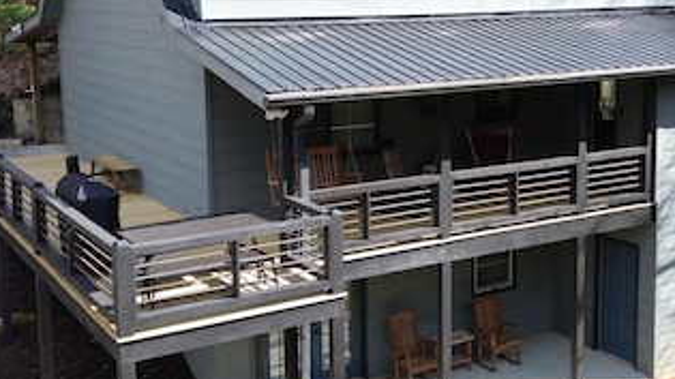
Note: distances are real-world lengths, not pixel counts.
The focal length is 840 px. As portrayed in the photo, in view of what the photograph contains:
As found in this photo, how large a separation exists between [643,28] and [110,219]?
853cm

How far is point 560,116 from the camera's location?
530 inches

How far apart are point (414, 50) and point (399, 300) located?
12.7 feet

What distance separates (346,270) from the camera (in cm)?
977

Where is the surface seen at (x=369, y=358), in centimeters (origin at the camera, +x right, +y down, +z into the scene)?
(49, 244, 1241)

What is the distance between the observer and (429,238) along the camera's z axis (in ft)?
34.0

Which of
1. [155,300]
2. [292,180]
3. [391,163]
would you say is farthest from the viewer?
[391,163]

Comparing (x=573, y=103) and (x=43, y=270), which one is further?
(x=573, y=103)

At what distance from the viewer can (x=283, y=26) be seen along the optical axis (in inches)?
430

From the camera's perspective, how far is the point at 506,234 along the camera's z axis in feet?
35.9

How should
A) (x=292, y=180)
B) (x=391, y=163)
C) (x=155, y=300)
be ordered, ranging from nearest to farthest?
(x=155, y=300)
(x=292, y=180)
(x=391, y=163)

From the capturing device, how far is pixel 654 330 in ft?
40.7

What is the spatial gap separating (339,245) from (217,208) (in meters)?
2.44

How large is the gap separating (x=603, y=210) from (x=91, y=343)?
7.46m

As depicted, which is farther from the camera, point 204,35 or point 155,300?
point 204,35

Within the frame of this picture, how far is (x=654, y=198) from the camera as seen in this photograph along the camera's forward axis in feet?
39.5

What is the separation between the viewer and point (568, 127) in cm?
1349

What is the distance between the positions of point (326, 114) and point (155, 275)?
4244mm

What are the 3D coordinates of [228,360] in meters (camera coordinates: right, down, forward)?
(-1.38, 2.18, 11.10)

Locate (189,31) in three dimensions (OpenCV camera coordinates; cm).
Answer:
(-177, -192, 1020)

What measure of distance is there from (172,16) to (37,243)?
3.14 metres

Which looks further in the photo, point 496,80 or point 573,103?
point 573,103

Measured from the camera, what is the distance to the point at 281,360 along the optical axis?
11.8 m
